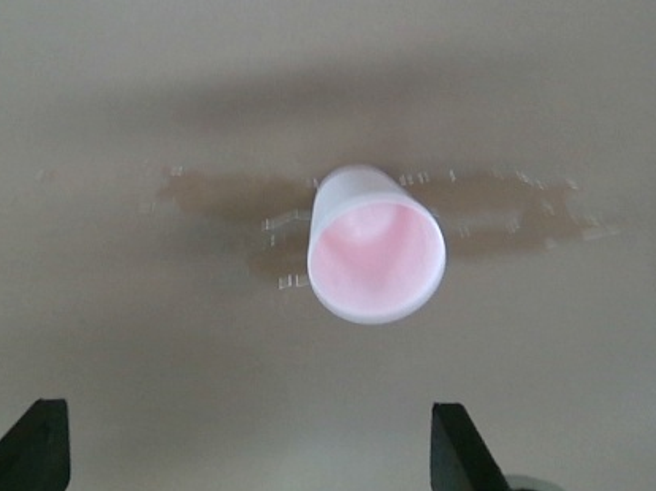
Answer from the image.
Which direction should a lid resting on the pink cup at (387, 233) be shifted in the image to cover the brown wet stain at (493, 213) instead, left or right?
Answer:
right
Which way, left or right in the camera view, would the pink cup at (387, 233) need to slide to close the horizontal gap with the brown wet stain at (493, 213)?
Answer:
right
